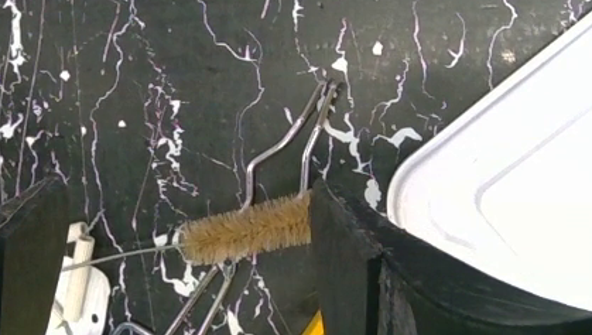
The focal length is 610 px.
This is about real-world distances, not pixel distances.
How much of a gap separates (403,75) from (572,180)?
0.304 feet

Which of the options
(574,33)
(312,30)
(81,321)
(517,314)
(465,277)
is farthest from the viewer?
(81,321)

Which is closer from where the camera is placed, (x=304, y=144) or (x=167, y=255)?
(x=304, y=144)

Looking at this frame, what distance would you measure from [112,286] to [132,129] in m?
0.099

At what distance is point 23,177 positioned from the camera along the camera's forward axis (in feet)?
1.239

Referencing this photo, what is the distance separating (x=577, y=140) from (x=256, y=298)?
0.185m

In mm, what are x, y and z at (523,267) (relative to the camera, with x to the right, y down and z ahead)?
(107, 47, 314)

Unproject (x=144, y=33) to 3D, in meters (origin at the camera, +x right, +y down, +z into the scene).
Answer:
(-0.090, -0.079, 0.350)

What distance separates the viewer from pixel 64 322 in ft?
1.231

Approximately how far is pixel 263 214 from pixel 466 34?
139mm

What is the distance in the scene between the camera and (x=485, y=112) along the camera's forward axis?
31.2cm

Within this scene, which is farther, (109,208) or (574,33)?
(109,208)

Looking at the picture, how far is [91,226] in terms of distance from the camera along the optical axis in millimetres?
371

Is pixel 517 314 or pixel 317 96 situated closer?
pixel 517 314

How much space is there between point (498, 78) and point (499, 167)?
0.045 meters

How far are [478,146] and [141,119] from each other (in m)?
0.186

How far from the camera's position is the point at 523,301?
79 mm

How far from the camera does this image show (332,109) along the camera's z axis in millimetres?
335

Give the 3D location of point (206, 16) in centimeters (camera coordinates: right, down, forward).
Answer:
(-5.1, -8.6, 34.1)

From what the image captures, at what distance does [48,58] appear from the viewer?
1.192 ft

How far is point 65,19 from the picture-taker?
35.8 cm

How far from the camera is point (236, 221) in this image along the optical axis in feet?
1.095

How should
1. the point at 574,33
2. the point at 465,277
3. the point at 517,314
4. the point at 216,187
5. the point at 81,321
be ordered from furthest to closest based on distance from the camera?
1. the point at 81,321
2. the point at 216,187
3. the point at 574,33
4. the point at 465,277
5. the point at 517,314
